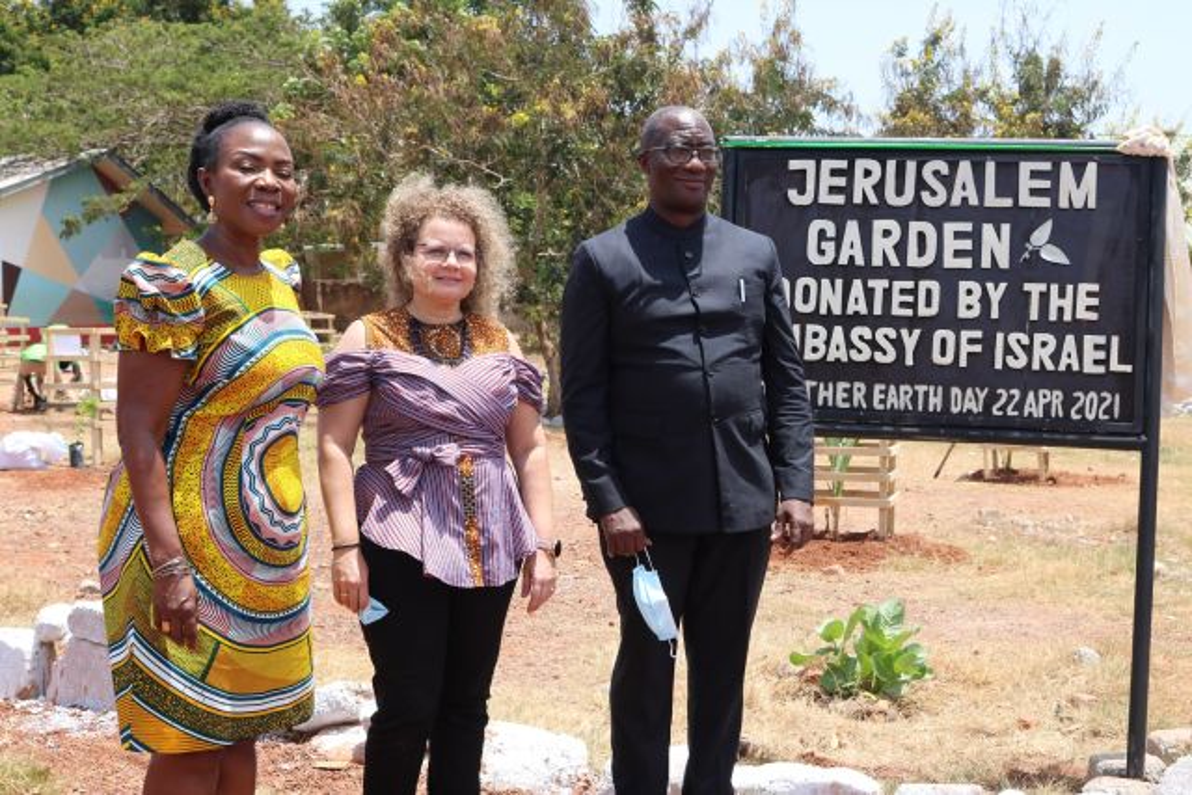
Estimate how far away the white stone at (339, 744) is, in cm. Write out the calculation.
Edges: (311, 744), (365, 744)
Actual size: about 17.8 cm
Size in the image = 365 - 311 = 54 px
Focal length: about 1620 px
Depth = focal length * actual size / size in the image = 1620 * 17.8 / 54 = 534.0 cm
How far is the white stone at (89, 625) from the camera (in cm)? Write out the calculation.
Edges: (94, 599), (94, 643)
Actual size: about 15.4 cm
Size in the image = 643 - 599 = 44 px
Depth = focal length * actual size / size in the image = 1620 * 15.4 / 44 = 567.0 cm
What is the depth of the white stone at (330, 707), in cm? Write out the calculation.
Edges: (294, 727), (375, 709)
Actual size: about 28.0 cm
Size in the image = sqrt((375 - 294)^2 + (727 - 709)^2) = 83 px
Depth = focal length * actual size / size in the image = 1620 * 28.0 / 83 = 546.5 cm
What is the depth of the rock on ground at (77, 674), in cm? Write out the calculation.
Edges: (81, 639), (81, 708)
Actual size: about 24.8 cm
Size in the image = 708 - 639 = 69 px
Depth = focal length * actual size / size in the image = 1620 * 24.8 / 69 = 582.3 cm
